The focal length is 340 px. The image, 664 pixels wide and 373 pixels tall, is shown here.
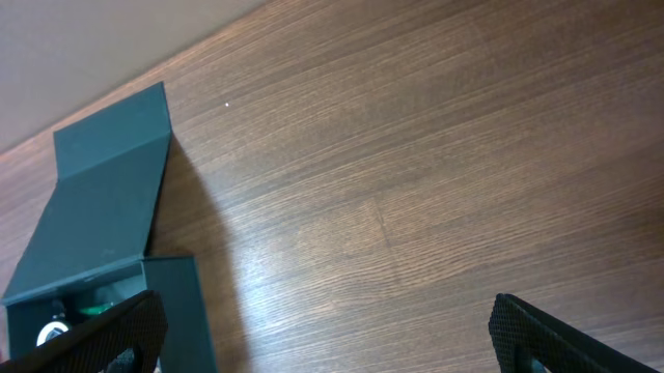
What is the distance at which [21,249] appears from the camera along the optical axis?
0.483 meters

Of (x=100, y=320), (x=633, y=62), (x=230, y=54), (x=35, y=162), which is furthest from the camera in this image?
(x=35, y=162)

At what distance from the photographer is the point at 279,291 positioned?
1.220ft

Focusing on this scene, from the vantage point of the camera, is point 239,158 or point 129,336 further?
point 239,158

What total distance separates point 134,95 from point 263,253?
0.295m

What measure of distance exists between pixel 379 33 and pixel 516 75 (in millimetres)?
154

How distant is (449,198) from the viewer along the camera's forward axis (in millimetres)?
340

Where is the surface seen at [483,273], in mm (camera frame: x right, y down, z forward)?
(149, 84, 322)

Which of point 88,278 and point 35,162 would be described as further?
point 35,162

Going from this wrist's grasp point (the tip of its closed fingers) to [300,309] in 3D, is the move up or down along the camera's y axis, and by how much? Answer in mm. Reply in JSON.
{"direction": "down", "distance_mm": 99}

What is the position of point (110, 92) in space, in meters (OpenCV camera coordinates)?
(-0.314, -0.133, 0.479)

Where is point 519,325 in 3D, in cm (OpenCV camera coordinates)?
(4.6, 3.4, 8.1)

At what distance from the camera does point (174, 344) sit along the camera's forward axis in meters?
0.341

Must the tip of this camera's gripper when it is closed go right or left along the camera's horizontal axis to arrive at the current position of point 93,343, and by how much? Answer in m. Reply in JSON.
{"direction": "left", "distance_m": 0.047}

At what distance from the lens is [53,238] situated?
0.406m

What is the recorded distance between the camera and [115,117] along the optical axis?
1.543 ft

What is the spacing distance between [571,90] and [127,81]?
546mm

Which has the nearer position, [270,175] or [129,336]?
[129,336]

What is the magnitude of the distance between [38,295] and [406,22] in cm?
51.0

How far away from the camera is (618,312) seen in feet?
0.951

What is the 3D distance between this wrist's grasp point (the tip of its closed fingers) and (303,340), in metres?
0.295

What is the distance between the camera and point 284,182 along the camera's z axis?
38.9 centimetres

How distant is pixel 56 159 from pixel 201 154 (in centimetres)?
24.8

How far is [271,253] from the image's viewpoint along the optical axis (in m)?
0.381

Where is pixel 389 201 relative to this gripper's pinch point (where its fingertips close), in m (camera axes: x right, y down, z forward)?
(0.064, -0.018, 0.260)

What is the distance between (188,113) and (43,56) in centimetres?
17.3

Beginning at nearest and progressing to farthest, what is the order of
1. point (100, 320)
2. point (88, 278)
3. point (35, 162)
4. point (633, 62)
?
point (100, 320) → point (633, 62) → point (88, 278) → point (35, 162)
